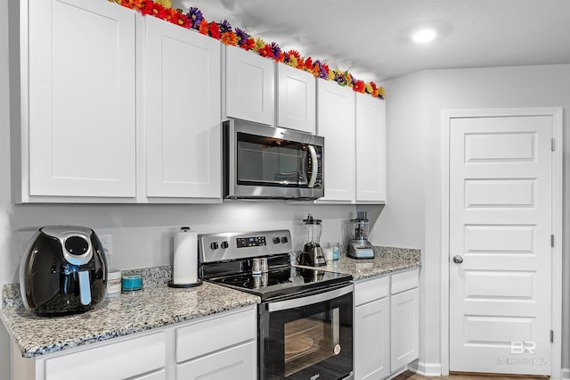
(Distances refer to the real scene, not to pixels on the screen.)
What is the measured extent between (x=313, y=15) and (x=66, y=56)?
4.33 ft

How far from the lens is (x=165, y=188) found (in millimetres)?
1916

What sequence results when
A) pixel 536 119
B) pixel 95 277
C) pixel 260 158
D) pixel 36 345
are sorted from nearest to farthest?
pixel 36 345 → pixel 95 277 → pixel 260 158 → pixel 536 119

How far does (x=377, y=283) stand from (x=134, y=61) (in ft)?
6.72

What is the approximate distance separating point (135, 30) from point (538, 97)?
2933 millimetres

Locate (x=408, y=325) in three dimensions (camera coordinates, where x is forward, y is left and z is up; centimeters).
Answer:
(301, -96, -105)

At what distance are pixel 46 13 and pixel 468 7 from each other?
2.07 m

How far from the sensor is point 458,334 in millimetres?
3076

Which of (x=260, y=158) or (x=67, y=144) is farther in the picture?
(x=260, y=158)

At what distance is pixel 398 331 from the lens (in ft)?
9.52

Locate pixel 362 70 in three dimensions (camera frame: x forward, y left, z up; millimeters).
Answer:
(3156, -636, 978)

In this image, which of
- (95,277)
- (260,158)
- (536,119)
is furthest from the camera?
(536,119)

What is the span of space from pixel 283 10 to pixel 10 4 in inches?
50.9

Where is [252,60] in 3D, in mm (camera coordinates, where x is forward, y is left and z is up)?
(2301, 193, 771)

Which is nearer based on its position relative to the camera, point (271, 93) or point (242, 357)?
point (242, 357)

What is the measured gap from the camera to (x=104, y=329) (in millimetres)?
1397

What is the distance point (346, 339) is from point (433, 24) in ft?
6.54

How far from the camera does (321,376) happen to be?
2.22 m

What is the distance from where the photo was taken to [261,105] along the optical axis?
7.70ft

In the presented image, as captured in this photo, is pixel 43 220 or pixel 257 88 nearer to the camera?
pixel 43 220

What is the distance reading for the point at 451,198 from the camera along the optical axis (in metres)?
3.10

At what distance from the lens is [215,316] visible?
1.73 metres

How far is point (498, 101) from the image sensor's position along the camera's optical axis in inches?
121
